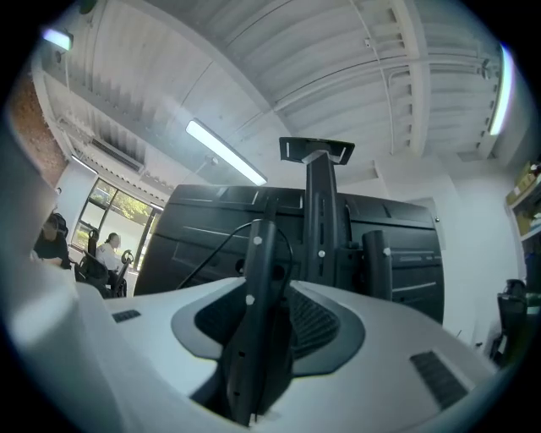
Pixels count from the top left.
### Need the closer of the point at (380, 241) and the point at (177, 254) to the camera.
the point at (380, 241)

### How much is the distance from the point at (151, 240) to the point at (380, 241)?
approximately 71.5 cm

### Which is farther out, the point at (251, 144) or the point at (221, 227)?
the point at (251, 144)

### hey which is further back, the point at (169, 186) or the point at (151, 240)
the point at (169, 186)

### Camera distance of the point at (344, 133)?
approximately 130.5 cm

